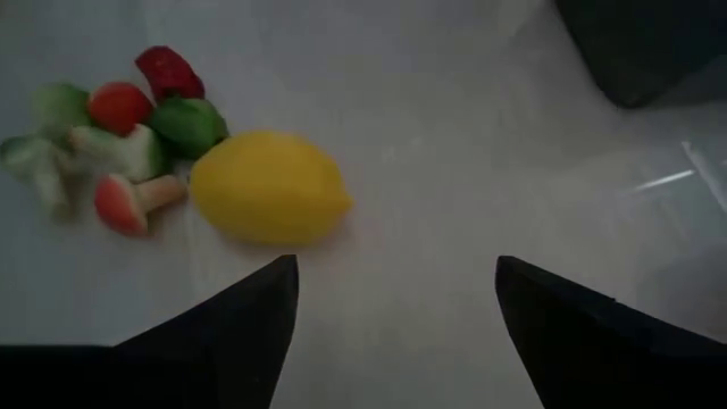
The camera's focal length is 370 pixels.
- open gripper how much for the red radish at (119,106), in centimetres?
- ~2.6 cm
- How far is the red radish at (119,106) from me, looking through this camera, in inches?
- ~6.9 in
